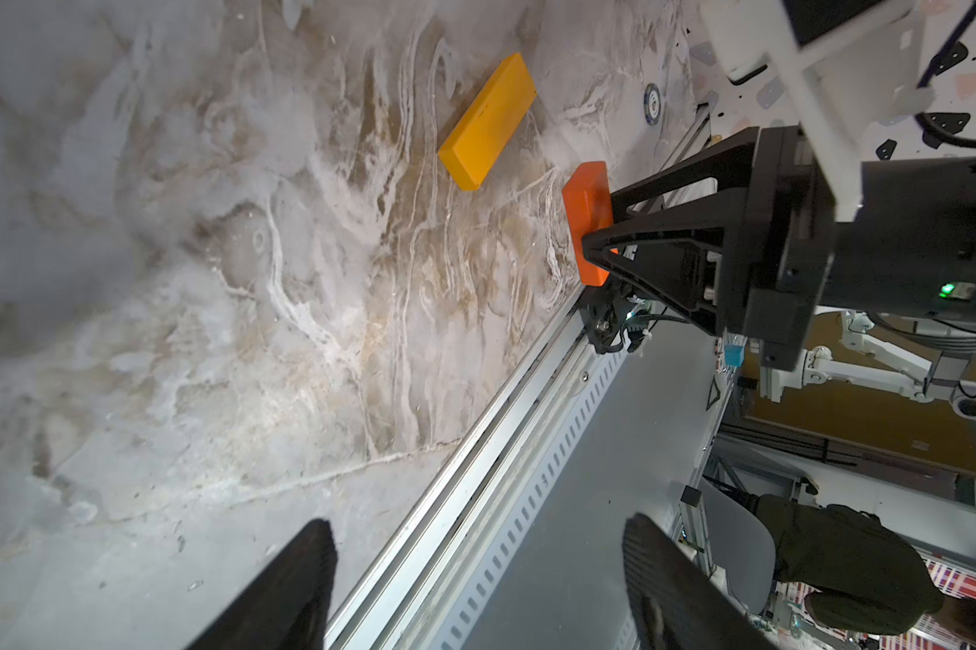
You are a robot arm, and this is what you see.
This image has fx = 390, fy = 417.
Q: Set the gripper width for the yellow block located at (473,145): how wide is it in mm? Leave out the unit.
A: 33
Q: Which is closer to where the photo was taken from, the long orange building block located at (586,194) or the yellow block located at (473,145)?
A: long orange building block
